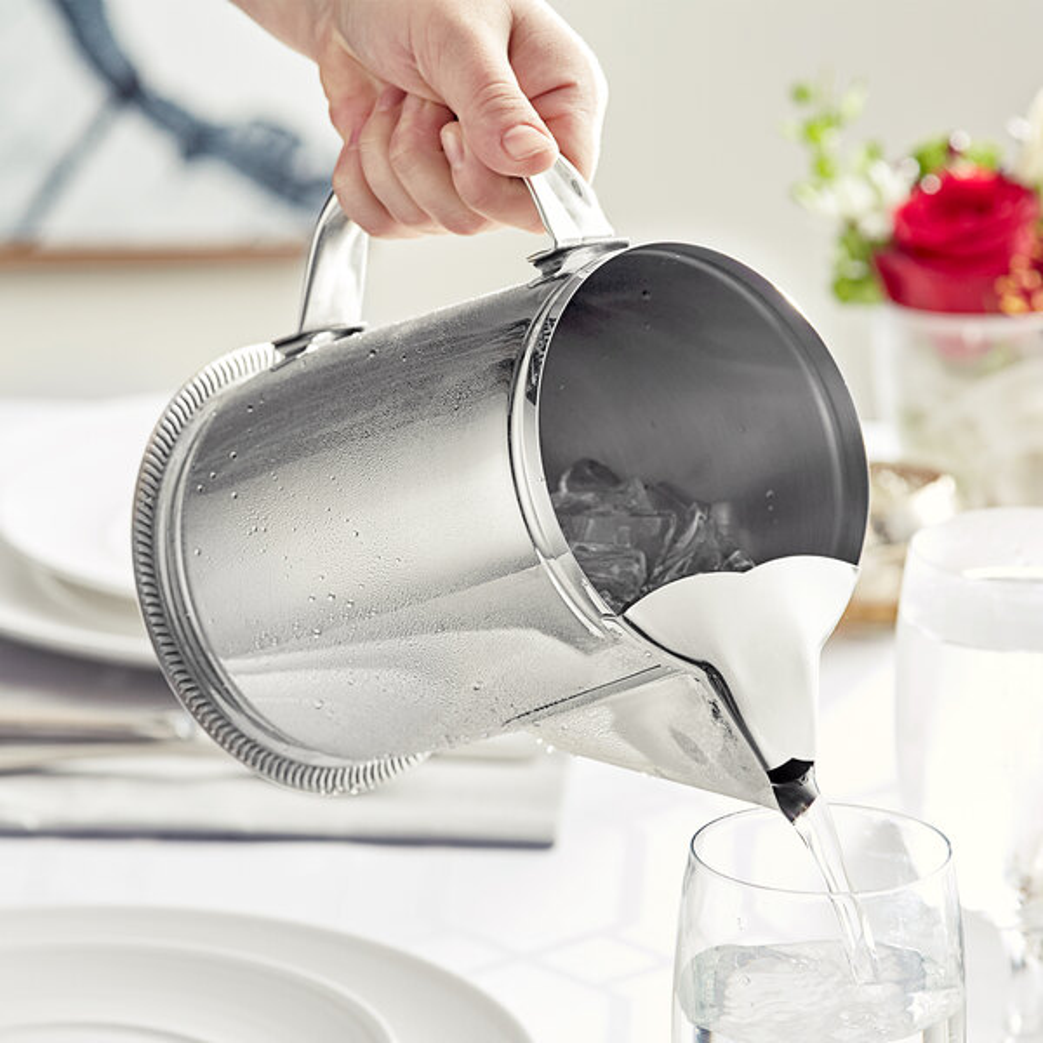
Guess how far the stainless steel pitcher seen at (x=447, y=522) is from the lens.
65.2 centimetres.
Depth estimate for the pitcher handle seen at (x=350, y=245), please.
78.8 centimetres.
